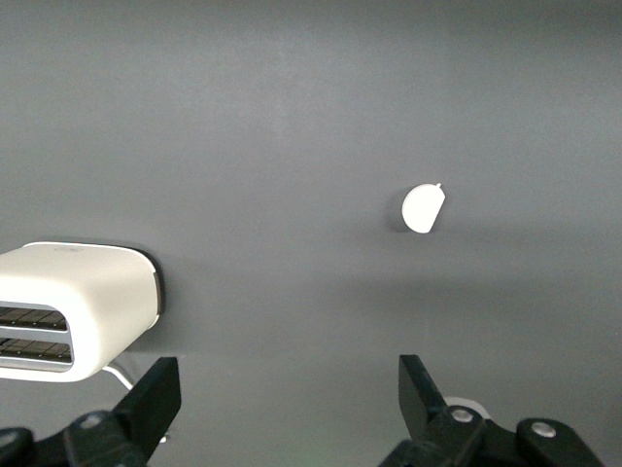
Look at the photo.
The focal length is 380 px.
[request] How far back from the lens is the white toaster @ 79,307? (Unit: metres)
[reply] 0.425
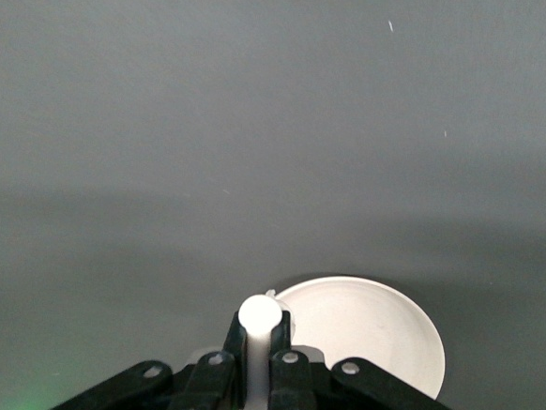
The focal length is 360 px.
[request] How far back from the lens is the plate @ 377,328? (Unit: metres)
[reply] 0.365
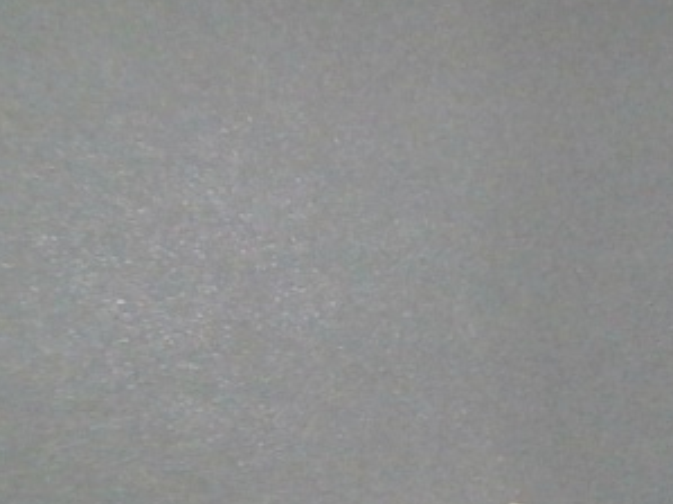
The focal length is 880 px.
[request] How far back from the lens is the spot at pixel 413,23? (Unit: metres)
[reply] 0.204
